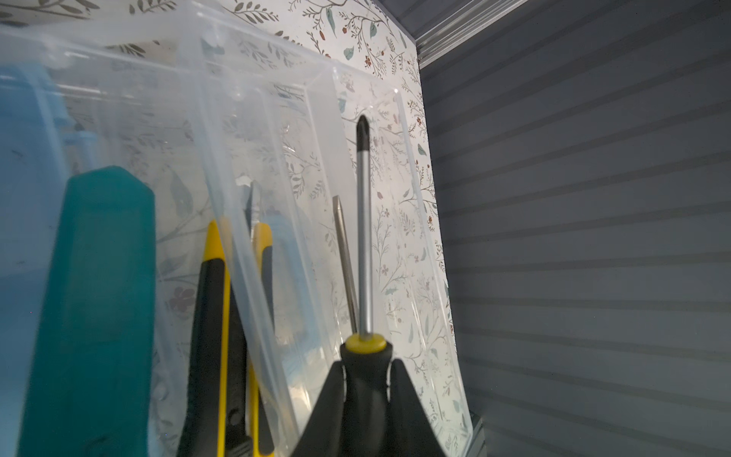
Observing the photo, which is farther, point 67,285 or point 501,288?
point 501,288

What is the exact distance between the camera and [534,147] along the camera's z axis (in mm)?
444

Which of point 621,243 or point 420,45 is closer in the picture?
point 621,243

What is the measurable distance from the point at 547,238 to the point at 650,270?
0.124 m

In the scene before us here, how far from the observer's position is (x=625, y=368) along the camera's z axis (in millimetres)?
372

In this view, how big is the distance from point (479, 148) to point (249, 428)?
20.92 inches

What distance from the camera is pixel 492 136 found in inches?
19.24

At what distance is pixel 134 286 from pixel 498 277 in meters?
0.517

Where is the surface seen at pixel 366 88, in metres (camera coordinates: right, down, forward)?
(0.001, -0.187, 0.366)

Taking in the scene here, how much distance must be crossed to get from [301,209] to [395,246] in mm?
158

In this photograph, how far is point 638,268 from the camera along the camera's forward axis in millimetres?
362

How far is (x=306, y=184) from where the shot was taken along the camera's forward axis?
26.2 centimetres

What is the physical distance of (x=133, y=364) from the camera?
0.088 meters

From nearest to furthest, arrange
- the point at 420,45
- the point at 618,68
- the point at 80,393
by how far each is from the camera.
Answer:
the point at 80,393, the point at 618,68, the point at 420,45

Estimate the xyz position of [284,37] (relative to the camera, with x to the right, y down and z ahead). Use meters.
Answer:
(-0.085, -0.187, 0.268)

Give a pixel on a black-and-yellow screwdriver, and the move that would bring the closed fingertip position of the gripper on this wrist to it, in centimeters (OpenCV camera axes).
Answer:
(364,237), offset (0.0, -4.8, -0.1)

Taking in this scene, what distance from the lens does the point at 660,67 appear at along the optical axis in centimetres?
34.8

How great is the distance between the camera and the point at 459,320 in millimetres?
532
